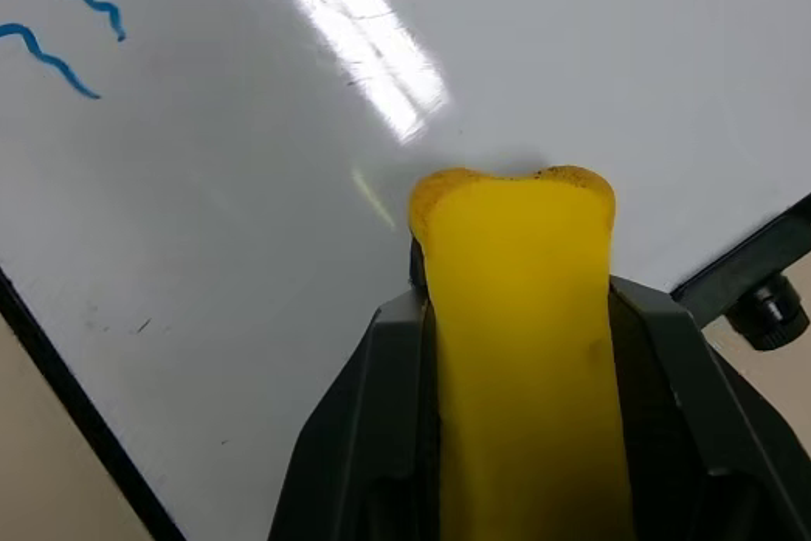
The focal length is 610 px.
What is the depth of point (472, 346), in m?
0.083
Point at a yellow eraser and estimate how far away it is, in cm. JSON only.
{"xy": [520, 344], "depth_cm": 8.5}
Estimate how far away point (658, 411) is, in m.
0.071
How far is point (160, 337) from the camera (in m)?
0.104
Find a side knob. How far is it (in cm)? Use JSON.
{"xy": [771, 309], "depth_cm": 11.5}
